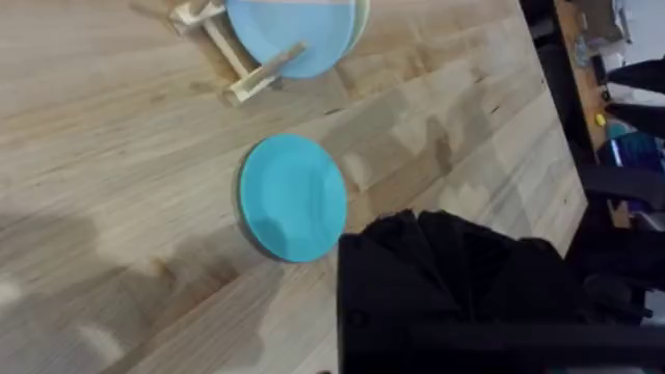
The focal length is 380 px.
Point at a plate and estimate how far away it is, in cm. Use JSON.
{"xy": [292, 190], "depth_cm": 33.8}
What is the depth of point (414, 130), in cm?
49.1
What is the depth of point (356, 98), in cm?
42.7
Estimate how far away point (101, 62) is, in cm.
25.7
